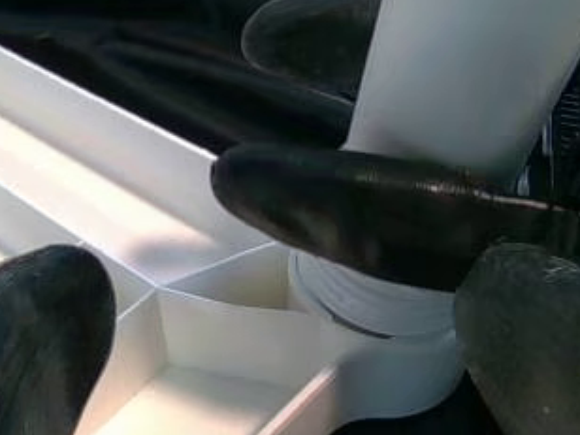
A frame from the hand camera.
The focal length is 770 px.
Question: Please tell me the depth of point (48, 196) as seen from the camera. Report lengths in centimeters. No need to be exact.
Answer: Estimated at 25cm.

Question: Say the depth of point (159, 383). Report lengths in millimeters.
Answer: 196mm or so.

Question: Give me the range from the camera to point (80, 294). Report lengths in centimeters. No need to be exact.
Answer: Maybe 9cm.

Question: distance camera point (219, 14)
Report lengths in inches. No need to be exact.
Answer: Close to 13in.

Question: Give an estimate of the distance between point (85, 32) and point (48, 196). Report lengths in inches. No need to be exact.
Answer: Straight line: 5in.

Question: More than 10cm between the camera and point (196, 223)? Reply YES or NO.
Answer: YES

